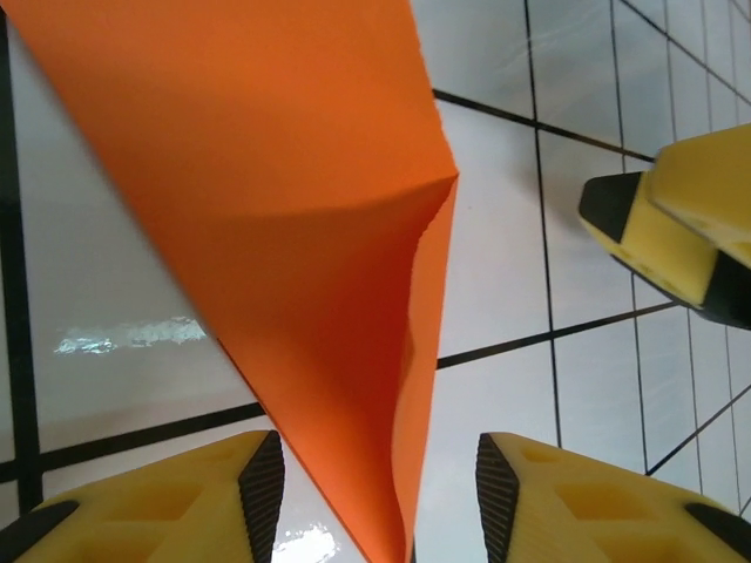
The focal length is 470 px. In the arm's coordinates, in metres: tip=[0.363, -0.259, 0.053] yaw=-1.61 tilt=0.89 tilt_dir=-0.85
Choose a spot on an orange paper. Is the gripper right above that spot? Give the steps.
Orange paper: pixel (264, 134)
Spot straight below the gripper: (276, 423)
Gap right in the image ≈ -0.007 m
Gap up in the image ≈ 0.078 m
Image right, in the arm's axes = (cos(yaw), sin(yaw)) = (cos(-1.61), sin(-1.61)) = (-0.039, -0.999)
Image up, in the arm's axes = (-sin(yaw), cos(yaw)) = (0.999, -0.039)
Move = gap right × image right + gap up × image up = -0.007 × (-0.039, -0.999) + 0.078 × (0.999, -0.039) = (0.078, 0.004) m
Target = tip + move = (0.363, -0.259) + (0.078, 0.004) = (0.441, -0.255) m
Distance to move = √(0.078² + 0.004²) = 0.078 m
Lined up (within 0.02 m)? 0.078 ≥ 0.02, so no
